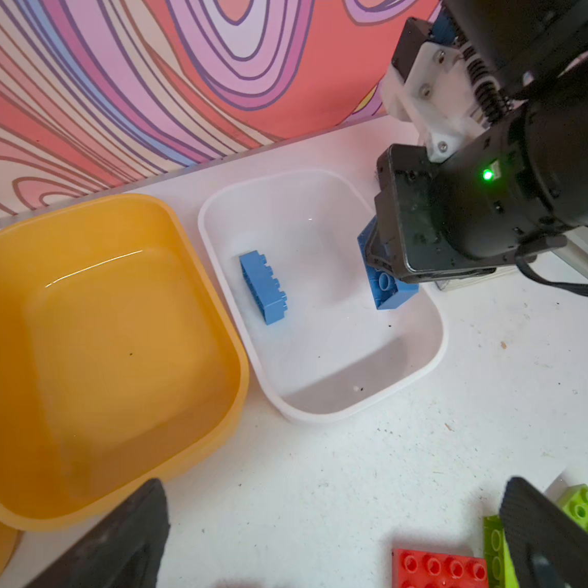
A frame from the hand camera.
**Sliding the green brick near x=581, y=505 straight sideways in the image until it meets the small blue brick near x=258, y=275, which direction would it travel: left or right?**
left

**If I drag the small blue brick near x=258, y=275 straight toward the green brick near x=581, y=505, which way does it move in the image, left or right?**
right

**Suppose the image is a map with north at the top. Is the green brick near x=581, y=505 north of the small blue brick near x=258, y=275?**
no

